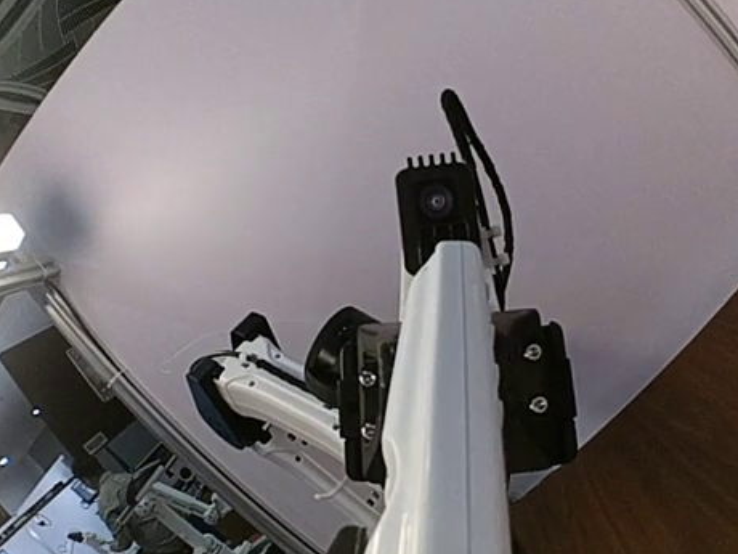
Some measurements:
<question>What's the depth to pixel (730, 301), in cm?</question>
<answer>~62.8 cm</answer>
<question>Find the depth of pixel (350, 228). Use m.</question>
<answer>~0.727 m</answer>
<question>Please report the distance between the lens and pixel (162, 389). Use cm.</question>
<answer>~78.1 cm</answer>
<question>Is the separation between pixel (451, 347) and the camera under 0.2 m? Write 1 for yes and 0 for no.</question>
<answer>1</answer>
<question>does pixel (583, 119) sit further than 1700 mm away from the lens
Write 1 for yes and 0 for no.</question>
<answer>0</answer>
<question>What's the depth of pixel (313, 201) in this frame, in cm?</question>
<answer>~72.6 cm</answer>
